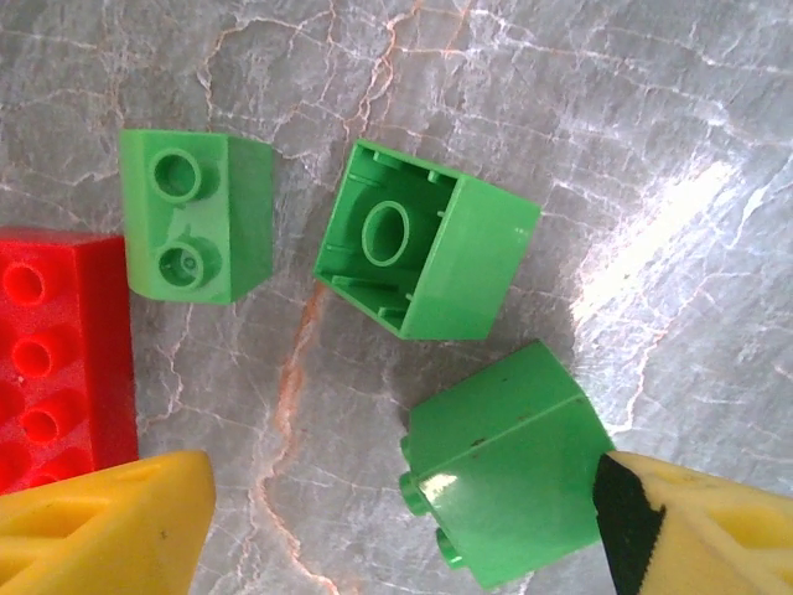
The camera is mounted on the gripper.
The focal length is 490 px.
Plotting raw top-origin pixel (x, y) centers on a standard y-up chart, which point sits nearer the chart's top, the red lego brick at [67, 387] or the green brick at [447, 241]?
the red lego brick
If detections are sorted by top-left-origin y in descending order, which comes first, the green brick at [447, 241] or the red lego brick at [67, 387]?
the red lego brick
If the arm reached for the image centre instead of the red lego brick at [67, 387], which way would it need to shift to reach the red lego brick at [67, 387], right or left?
left
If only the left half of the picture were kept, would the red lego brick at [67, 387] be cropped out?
no
